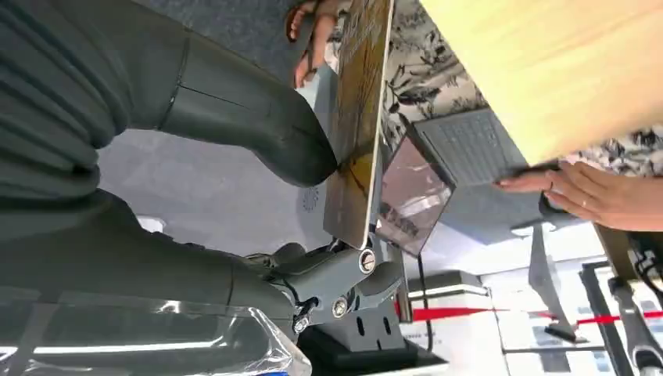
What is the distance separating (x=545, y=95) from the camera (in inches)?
13.57

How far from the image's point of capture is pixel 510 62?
11.97 inches

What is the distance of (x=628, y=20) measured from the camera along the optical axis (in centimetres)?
27.0

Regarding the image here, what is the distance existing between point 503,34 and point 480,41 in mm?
18

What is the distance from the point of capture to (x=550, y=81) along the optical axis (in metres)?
0.326

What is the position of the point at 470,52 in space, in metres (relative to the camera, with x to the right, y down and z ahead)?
(0.120, -0.120, 0.292)

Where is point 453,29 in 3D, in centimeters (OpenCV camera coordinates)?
(9.8, -12.9, 27.0)

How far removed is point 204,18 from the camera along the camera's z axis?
103.1 cm

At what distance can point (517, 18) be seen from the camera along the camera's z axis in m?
0.263

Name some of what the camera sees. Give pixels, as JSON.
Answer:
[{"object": "card", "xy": [355, 125]}]

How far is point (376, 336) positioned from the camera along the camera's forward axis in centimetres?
89.4

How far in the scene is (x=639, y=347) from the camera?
1315mm

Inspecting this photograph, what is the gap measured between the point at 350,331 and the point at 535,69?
28.78 inches

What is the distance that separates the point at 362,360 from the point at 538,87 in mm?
730
